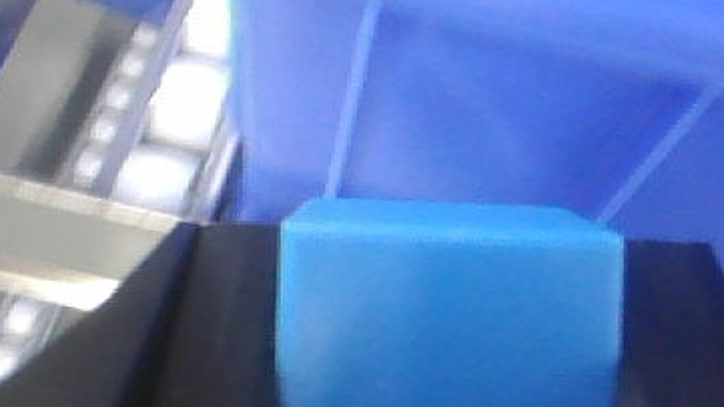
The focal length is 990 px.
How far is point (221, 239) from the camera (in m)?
0.114
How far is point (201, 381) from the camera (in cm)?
9.1
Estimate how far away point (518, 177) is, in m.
0.246
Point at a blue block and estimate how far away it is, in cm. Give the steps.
Pixel: (450, 331)
Edge pixels: (281, 387), (609, 400)
Apparent size = √((609 − 281)² + (400 − 387)²) = 328 px
Real size ≈ 3.2 cm
Distance = focal length × real size ÷ apparent size = 990 × 3.2 ÷ 328 = 9.7 cm
